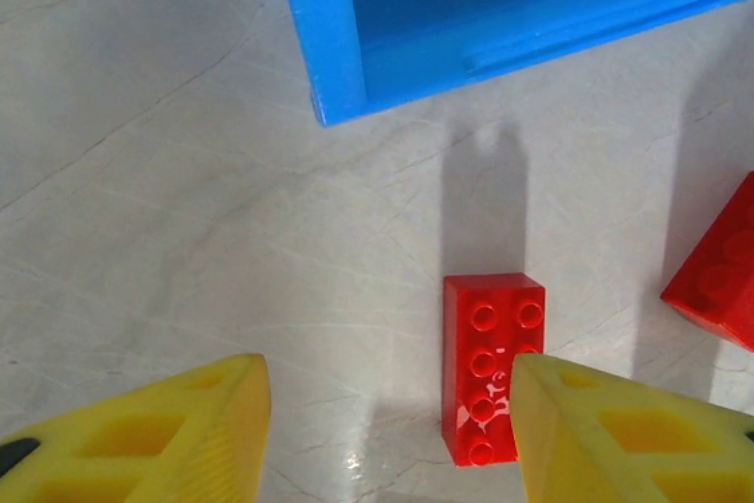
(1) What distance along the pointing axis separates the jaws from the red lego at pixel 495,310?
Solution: About 71 millimetres
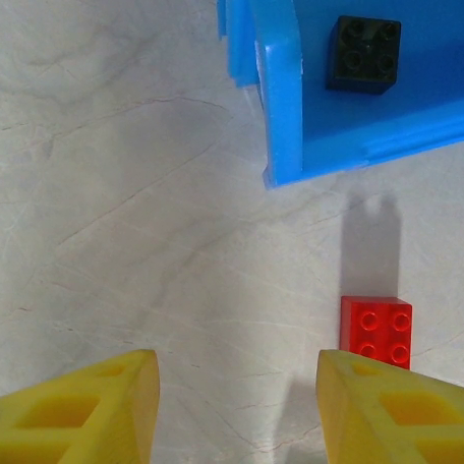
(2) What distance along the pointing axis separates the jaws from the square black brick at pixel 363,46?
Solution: About 150 millimetres
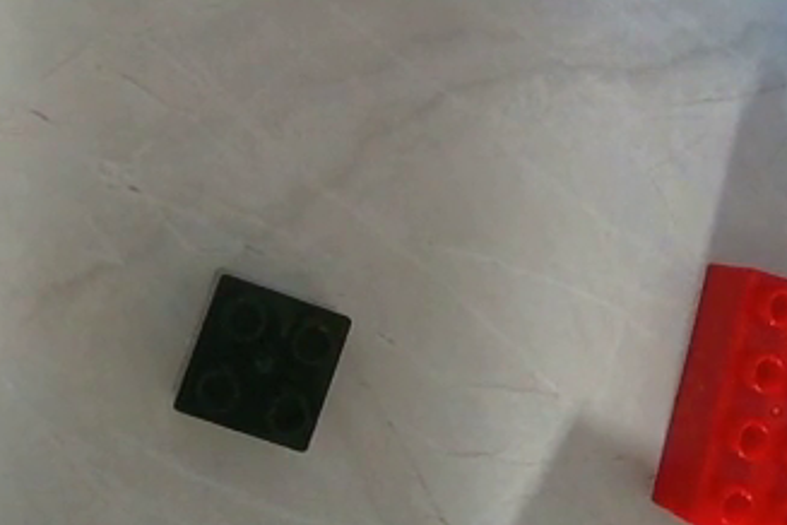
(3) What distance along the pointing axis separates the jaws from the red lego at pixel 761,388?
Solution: About 105 millimetres
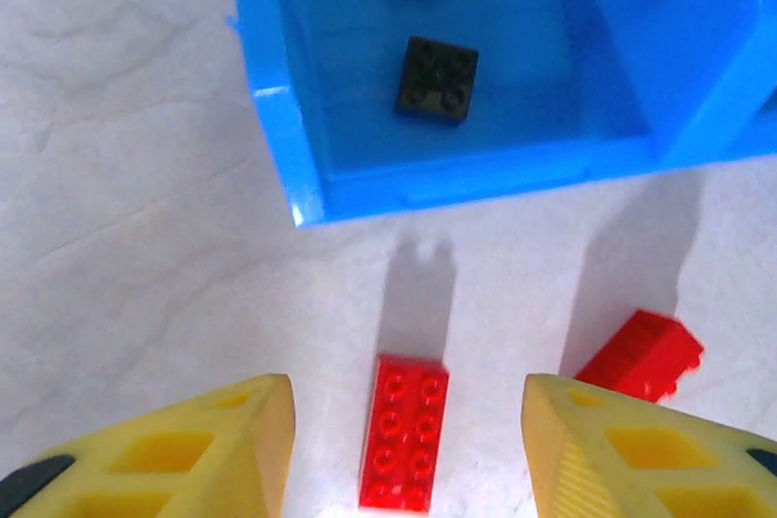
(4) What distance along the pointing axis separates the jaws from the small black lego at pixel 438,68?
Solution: About 160 millimetres
